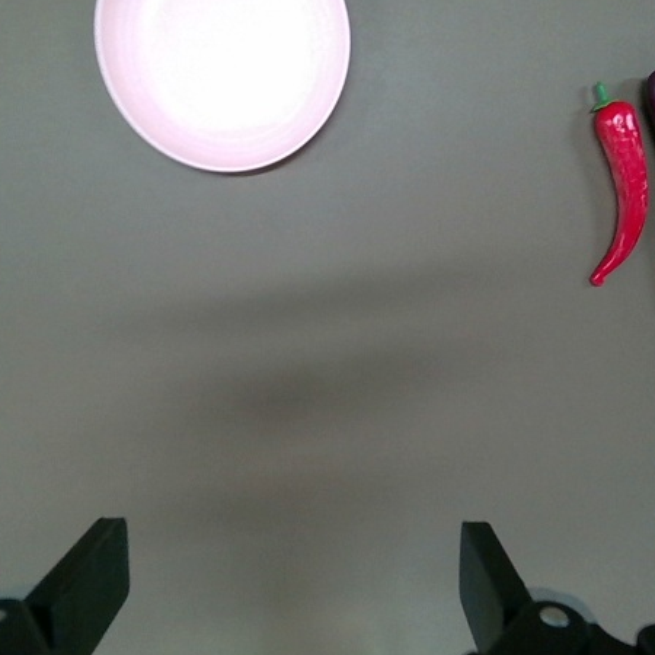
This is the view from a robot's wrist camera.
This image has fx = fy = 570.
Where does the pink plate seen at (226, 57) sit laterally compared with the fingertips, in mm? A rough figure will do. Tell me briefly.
Approximately 77 millimetres to the left.
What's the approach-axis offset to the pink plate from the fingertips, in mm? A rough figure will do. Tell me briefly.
Approximately 317 millimetres.
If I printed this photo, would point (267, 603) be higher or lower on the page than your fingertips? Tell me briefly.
Point (267, 603) is lower in the photo.
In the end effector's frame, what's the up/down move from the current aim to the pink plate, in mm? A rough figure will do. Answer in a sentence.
Offset is 249 millimetres up.
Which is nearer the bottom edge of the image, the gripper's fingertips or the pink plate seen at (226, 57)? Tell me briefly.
The gripper's fingertips are closer to the bottom edge than the pink plate seen at (226, 57).
